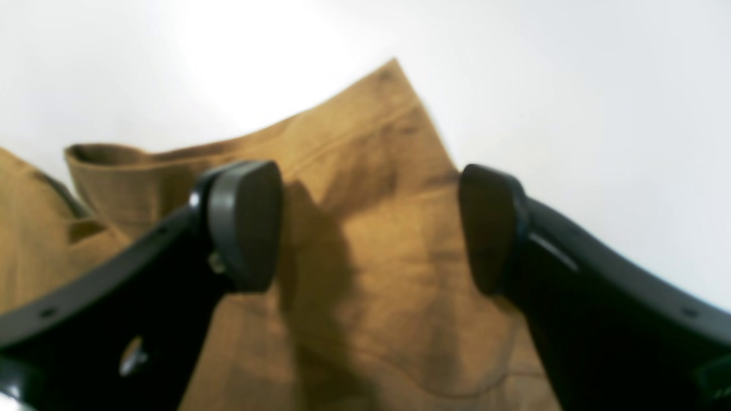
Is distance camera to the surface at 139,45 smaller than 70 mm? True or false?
false

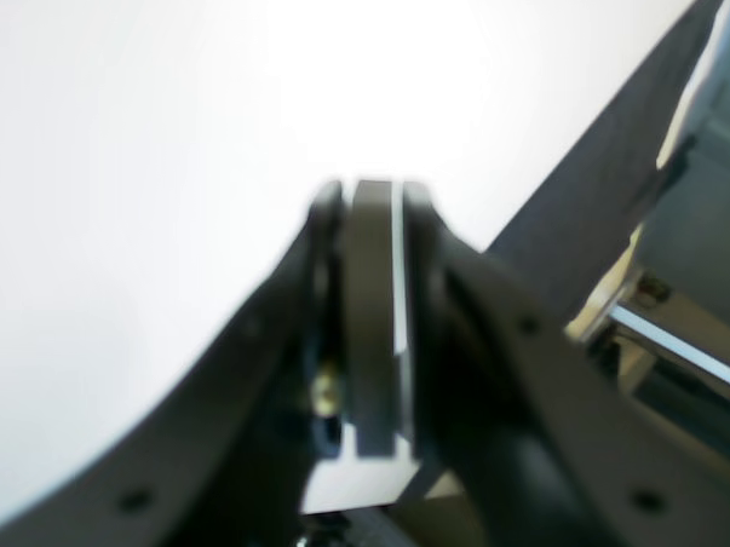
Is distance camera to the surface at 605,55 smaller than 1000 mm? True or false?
true

